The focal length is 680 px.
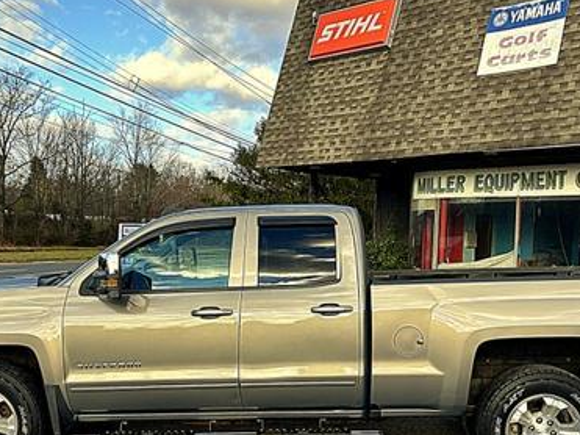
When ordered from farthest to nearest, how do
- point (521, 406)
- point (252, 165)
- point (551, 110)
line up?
point (252, 165) > point (551, 110) > point (521, 406)

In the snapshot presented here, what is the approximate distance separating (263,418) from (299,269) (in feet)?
3.43

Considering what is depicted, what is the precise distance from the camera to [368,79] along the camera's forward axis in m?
11.9

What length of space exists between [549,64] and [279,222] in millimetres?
6713

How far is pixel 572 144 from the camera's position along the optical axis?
9048 mm

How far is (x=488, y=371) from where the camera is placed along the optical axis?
4.67 m

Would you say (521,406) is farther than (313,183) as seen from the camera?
No

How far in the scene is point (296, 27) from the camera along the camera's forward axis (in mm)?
13957

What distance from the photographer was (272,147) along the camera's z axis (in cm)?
1264

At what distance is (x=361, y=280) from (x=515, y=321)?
1.04 meters

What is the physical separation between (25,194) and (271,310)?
5005 centimetres

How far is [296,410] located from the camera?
14.9ft

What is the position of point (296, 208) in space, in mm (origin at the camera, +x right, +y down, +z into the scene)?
(45, -58, 4896)

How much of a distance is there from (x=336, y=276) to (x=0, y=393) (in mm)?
2393

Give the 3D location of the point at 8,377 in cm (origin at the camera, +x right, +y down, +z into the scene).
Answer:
(-188, 107, 449)

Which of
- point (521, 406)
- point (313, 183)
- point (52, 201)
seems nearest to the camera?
point (521, 406)

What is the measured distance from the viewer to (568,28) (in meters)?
9.93

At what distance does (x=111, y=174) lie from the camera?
5597 cm

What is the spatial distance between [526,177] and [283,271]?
22.6ft

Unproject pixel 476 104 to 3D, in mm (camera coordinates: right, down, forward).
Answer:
(2794, -1691, 10356)

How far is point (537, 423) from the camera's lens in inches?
175

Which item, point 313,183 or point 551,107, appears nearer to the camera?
point 551,107

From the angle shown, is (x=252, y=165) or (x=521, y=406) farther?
(x=252, y=165)
